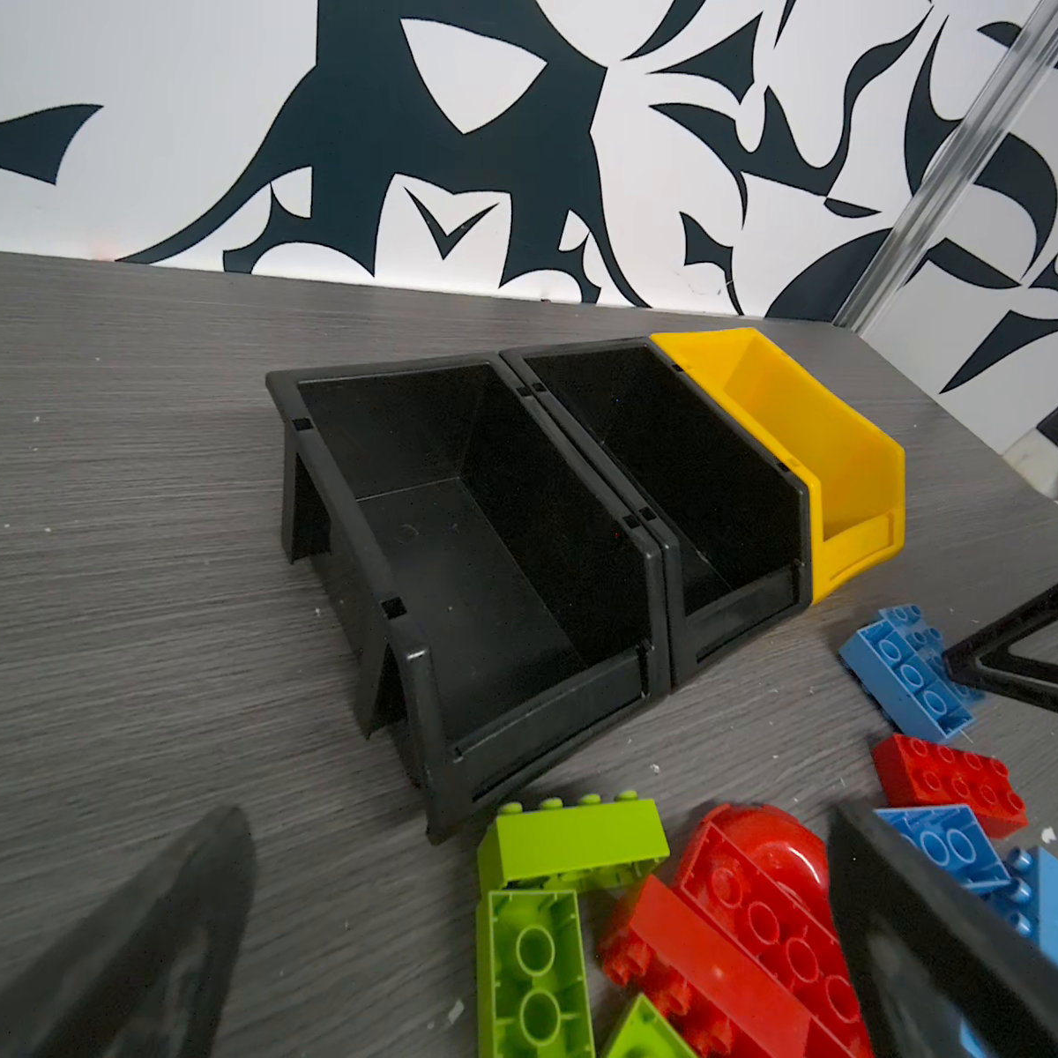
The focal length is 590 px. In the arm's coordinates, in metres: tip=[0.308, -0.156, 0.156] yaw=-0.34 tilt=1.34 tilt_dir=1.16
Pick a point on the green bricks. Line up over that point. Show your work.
Green bricks: at (571, 838)
Going straight down, the gripper lands at: (398, 1042)
Error right in the image ≈ 0.049 m
Error up in the image ≈ 0.048 m
Image right, in the arm's axes = (cos(yaw), sin(yaw)) = (cos(-0.34), sin(-0.34)) = (0.943, -0.333)
Image up, in the arm's axes = (-sin(yaw), cos(yaw)) = (0.333, 0.943)
Move = error right × image right + error up × image up = 0.049 × (0.943, -0.333) + 0.048 × (0.333, 0.943) = (0.062, 0.029) m
Goal = tip + move = (0.308, -0.156) + (0.062, 0.029) = (0.370, -0.127) m
Distance to move = √(0.062² + 0.029²) = 0.068 m
Lined up to begin with (within 0.02 m)? 0.068 ≥ 0.02, so no
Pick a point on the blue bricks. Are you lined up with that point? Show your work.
Blue bricks: at (906, 668)
Going straight down, the gripper lands at: (398, 1042)
Error right in the image ≈ 0.258 m
Error up in the image ≈ 0.157 m
Image right, in the arm's axes = (cos(yaw), sin(yaw)) = (cos(-0.34), sin(-0.34)) = (0.943, -0.333)
Image up, in the arm's axes = (-sin(yaw), cos(yaw)) = (0.333, 0.943)
Move = error right × image right + error up × image up = 0.258 × (0.943, -0.333) + 0.157 × (0.333, 0.943) = (0.296, 0.062) m
Goal = tip + move = (0.308, -0.156) + (0.296, 0.062) = (0.604, -0.094) m
Distance to move = √(0.296² + 0.062²) = 0.302 m
Lined up (within 0.02 m)? 0.302 ≥ 0.02, so no
